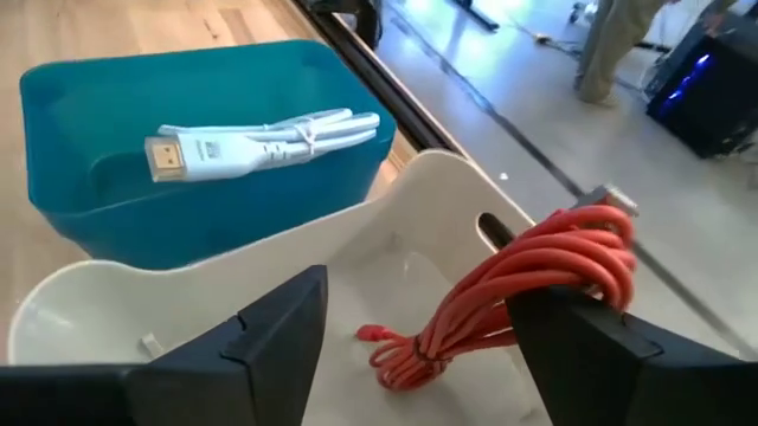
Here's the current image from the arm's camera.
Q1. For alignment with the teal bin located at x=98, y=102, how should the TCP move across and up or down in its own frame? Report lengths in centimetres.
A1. Left: 19.1 centimetres, up: 3.7 centimetres

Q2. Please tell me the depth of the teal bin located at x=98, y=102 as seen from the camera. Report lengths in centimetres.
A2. 23.7 centimetres

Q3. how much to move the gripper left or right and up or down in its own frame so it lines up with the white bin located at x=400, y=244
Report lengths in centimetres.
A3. Left: 0.2 centimetres, down: 4.5 centimetres

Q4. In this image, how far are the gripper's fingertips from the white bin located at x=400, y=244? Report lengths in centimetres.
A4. 12.6 centimetres

